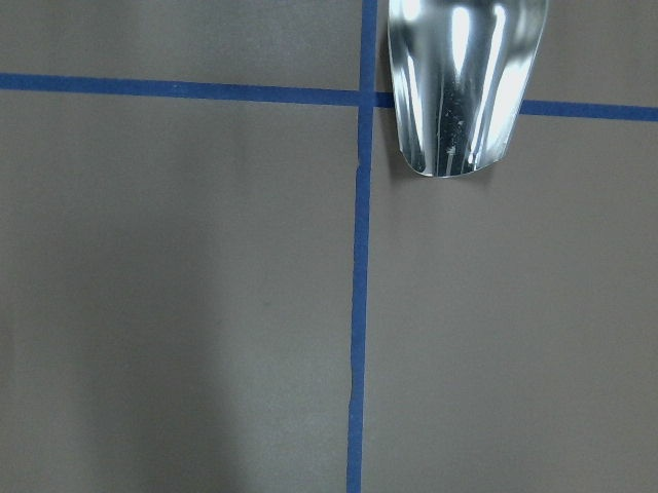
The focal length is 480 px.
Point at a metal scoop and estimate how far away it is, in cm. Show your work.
Location: (463, 97)
Edge pixels: (394, 88), (524, 88)
Apparent size = 524 - 394 = 130 px
True size ~ 8.1 cm
Depth = focal length * true size / apparent size = 480 * 8.1 / 130 = 29.9 cm
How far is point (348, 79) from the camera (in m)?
0.31
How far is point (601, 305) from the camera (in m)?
0.34
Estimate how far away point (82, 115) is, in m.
0.30
